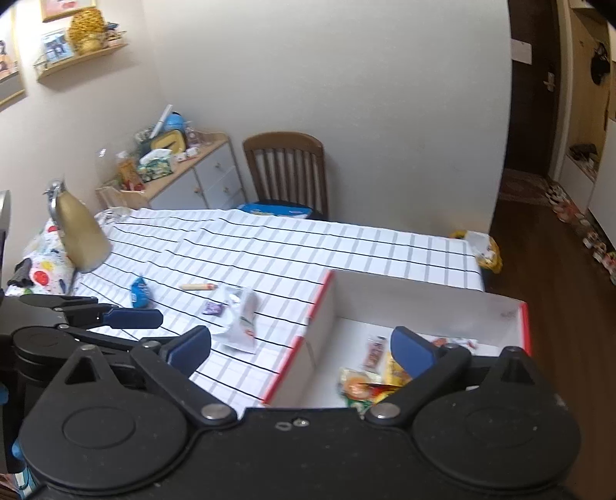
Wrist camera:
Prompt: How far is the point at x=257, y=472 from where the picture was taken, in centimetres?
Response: 4.0

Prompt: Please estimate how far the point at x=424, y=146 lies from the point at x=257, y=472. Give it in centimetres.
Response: 127.2

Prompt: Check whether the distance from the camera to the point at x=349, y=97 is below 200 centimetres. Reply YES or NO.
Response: YES

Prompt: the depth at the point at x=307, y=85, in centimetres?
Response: 105.4

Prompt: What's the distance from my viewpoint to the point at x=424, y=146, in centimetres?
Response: 107.1

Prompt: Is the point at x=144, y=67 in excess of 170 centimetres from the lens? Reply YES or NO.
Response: NO

